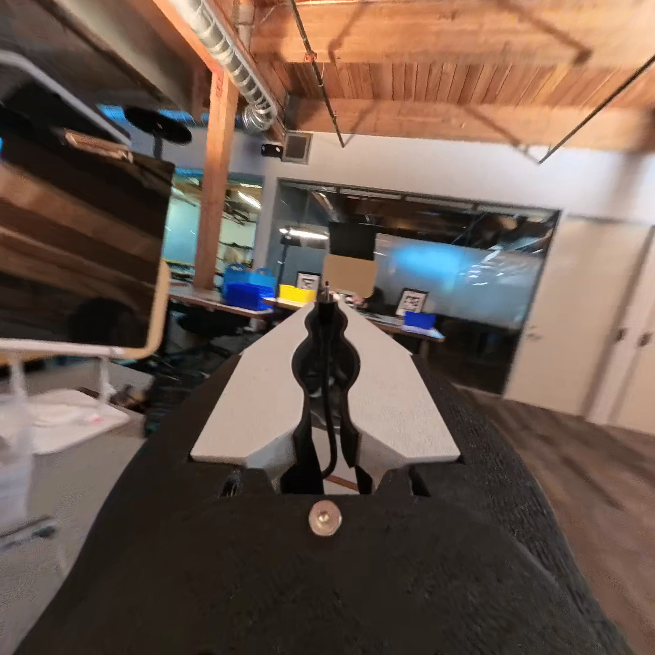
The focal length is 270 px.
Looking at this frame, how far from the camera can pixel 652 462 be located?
2.594 m

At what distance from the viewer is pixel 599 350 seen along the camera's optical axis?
133.09 inches

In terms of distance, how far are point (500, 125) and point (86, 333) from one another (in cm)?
436.3

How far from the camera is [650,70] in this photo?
244.3cm

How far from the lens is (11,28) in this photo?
3006mm

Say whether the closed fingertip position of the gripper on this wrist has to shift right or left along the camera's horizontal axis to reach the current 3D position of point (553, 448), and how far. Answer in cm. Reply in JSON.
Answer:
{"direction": "right", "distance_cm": 205.1}

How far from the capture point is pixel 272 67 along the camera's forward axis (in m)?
3.269

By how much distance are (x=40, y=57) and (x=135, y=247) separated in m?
4.829

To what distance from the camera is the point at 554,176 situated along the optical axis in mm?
3234

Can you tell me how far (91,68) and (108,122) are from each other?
4151mm

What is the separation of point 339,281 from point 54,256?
1.398 m

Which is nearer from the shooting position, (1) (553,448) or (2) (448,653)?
(2) (448,653)

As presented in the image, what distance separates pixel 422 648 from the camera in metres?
0.037

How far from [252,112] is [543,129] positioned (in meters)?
3.256

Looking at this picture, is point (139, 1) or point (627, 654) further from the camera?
point (139, 1)

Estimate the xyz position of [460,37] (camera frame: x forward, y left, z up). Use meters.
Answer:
(2.198, -1.060, 2.321)

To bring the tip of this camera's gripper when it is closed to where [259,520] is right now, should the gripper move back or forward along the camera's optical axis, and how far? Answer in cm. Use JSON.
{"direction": "back", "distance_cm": 10.3}

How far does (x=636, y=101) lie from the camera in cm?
278.8

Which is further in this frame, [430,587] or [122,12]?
[122,12]

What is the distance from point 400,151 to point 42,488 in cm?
429.2

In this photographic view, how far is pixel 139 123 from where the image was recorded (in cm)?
191.3

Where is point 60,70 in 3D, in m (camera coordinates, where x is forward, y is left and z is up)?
(3.233, 3.137, 3.024)

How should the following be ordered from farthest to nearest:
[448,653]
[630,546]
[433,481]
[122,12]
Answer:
[122,12] > [630,546] > [433,481] > [448,653]

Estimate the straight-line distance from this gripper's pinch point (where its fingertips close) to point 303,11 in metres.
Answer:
3.626

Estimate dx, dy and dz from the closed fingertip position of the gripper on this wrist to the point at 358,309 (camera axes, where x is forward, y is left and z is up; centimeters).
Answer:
(205.3, -24.5, 12.7)

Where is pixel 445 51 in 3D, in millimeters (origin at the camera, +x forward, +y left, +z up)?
(2238, -957, 2249)

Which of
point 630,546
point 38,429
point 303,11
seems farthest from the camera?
point 303,11
